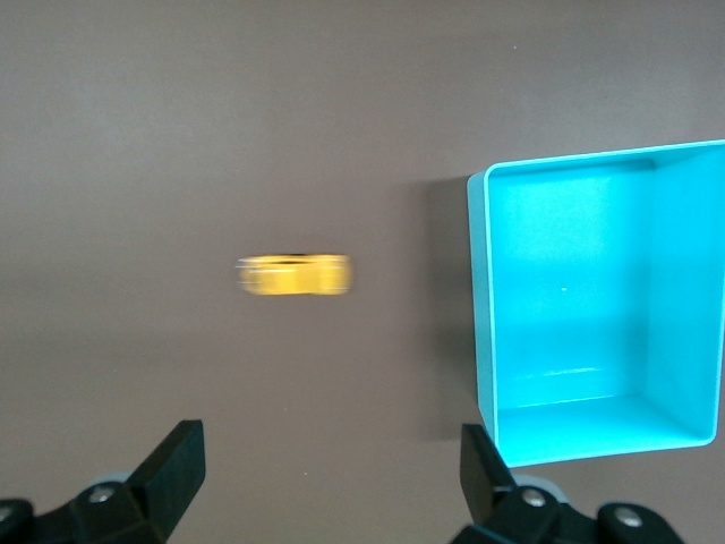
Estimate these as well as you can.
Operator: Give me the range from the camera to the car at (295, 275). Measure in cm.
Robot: About 52.0 cm
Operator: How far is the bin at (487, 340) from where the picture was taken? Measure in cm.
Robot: About 44.2 cm
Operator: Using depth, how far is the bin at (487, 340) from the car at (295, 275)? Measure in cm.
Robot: About 23.0 cm
